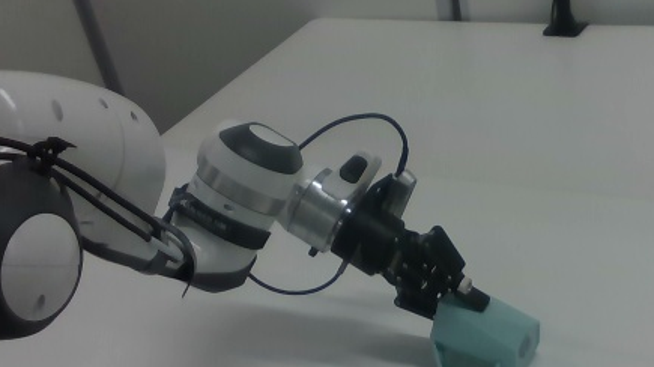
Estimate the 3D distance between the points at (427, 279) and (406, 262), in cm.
3.0
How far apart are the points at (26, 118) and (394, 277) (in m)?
0.49
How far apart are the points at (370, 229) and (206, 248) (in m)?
0.18
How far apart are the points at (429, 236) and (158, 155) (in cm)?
33.3
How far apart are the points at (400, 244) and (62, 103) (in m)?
0.43
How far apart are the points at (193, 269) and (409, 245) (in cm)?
23.3
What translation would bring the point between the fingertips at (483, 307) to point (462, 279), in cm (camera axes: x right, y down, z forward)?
-2.4, -3.2, -0.8
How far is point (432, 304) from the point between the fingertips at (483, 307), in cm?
6.0
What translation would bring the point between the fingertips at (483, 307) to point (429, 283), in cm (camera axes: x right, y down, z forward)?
-6.1, -2.8, -1.0
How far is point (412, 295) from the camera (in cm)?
105.9
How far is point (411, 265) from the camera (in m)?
1.01
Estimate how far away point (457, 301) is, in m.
1.03
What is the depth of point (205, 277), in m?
0.93
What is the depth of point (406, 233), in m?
1.01
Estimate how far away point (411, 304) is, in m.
1.06
